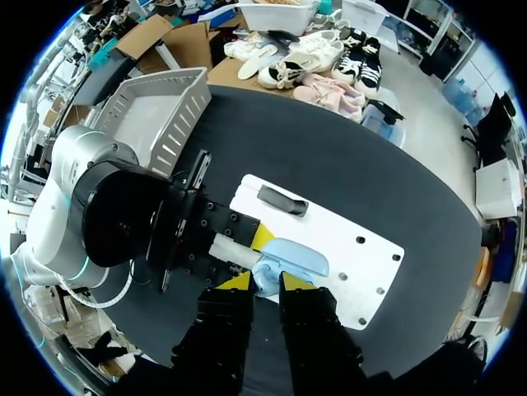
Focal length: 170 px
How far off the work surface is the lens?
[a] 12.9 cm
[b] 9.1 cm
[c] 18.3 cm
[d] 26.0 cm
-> d
